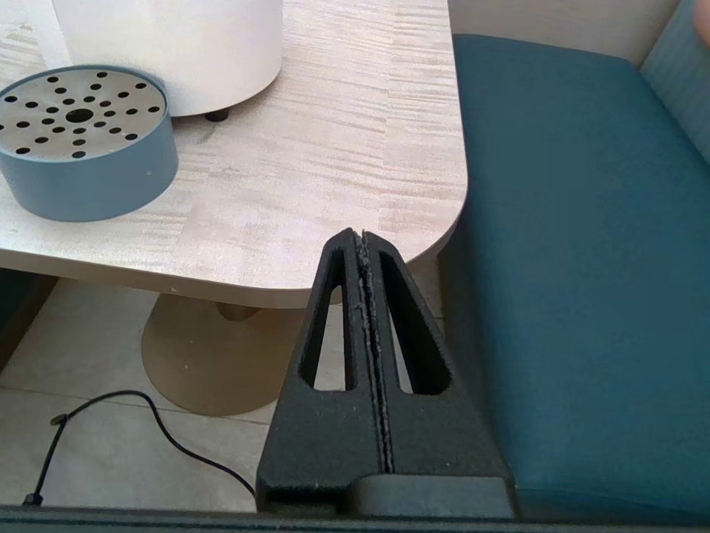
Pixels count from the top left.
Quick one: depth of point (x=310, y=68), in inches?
17.9 in.
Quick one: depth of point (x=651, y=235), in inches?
31.3 in.
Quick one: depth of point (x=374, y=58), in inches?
18.5 in.
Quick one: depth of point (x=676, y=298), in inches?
28.0 in.
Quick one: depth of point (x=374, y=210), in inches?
12.8 in.
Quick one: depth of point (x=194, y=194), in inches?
12.8 in.
